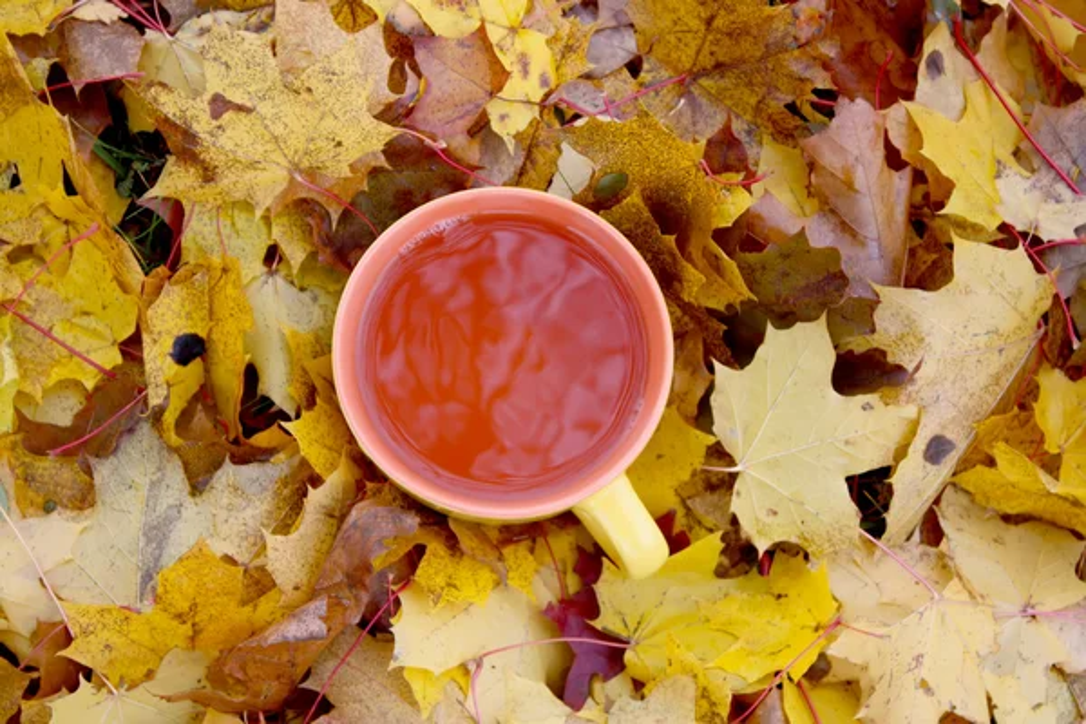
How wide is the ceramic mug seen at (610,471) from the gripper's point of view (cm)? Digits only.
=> 9.1
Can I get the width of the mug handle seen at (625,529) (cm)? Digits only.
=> 1.6
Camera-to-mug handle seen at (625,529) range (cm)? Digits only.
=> 44.2
